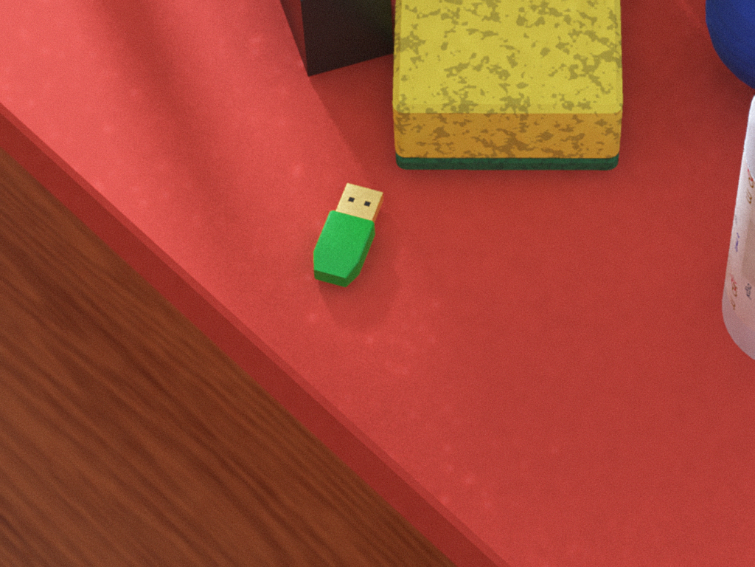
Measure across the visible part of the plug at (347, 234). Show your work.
True size ≈ 1.6 cm
Opposite edges: (324, 225), (371, 244)
Apparent size = √((371 − 324)² + (244 − 225)²) = 51 px
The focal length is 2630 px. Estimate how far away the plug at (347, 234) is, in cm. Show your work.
Depth = focal length × true size ÷ apparent size = 2630 × 1.6 ÷ 51 = 82.5 cm
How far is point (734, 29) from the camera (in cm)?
81.3
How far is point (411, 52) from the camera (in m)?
0.819
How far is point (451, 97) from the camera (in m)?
0.809
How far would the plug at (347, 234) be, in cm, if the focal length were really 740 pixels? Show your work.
Depth = focal length × true size ÷ apparent size = 740 × 1.6 ÷ 51 = 23.2 cm
